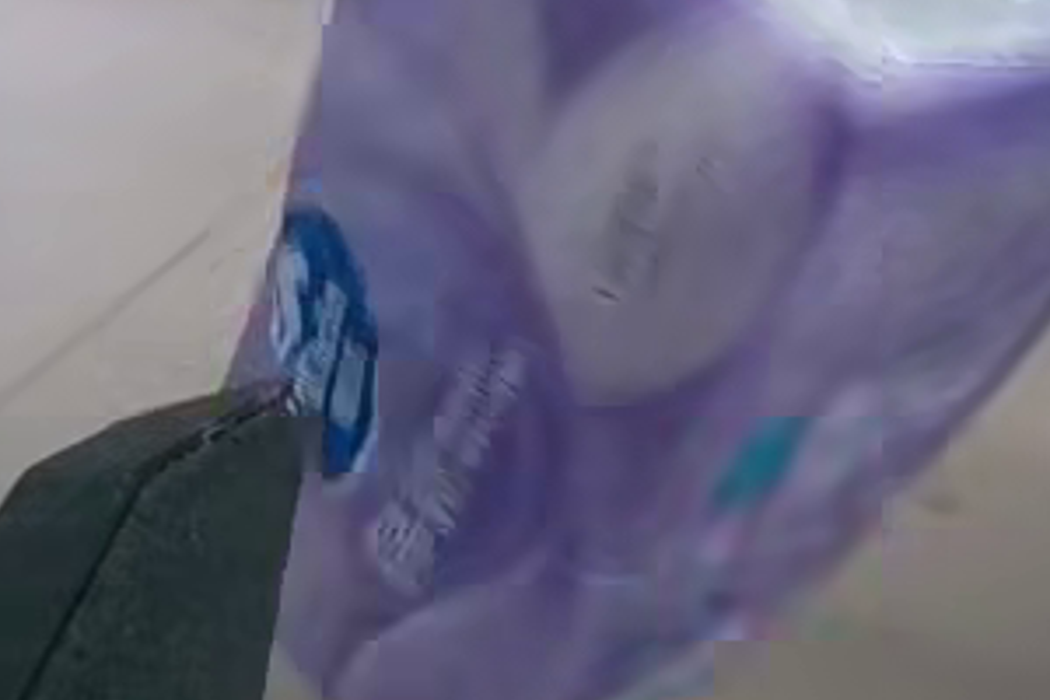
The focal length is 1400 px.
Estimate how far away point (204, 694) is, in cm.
8.0
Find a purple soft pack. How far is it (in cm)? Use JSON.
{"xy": [764, 54], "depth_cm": 10.5}
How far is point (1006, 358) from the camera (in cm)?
16.0
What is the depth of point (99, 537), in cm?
7.1
